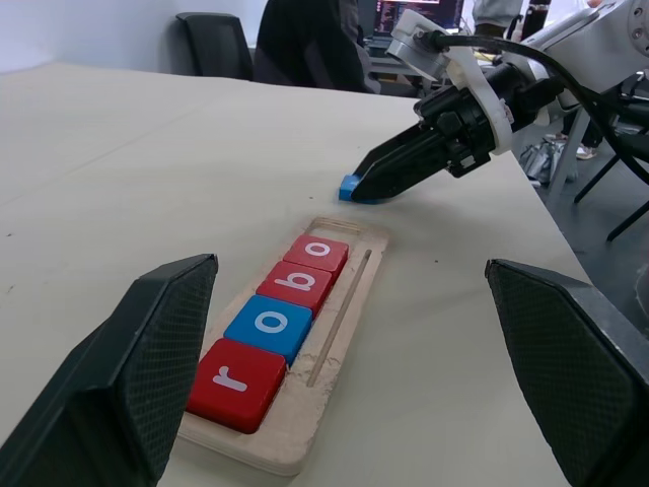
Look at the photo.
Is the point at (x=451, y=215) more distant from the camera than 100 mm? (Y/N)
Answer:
Y
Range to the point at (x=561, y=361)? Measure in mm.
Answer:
Looks like 71 mm.
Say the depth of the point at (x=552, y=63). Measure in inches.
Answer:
Approximately 9.1 in.
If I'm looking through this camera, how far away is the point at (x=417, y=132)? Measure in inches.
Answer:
That's 10.8 in.
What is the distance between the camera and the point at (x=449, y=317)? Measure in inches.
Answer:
About 7.5 in from the camera.
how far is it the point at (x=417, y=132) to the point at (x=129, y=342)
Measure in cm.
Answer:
Approximately 25.1 cm.
